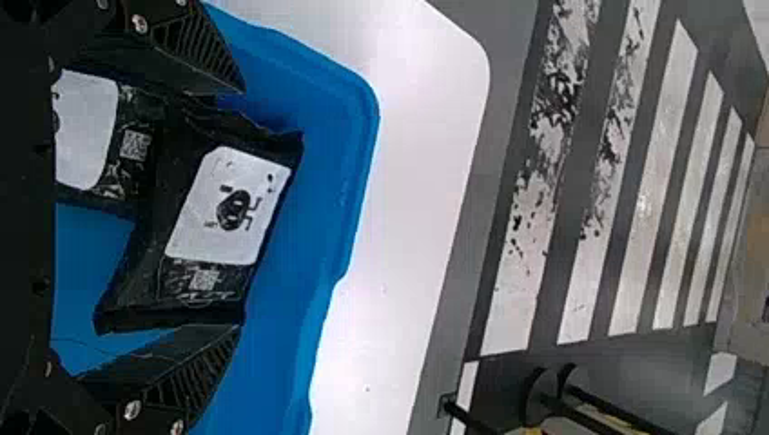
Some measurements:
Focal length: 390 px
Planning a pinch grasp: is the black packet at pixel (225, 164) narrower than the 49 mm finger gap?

No

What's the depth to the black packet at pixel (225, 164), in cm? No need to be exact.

Around 21 cm

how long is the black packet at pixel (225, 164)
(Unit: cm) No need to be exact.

Around 13 cm

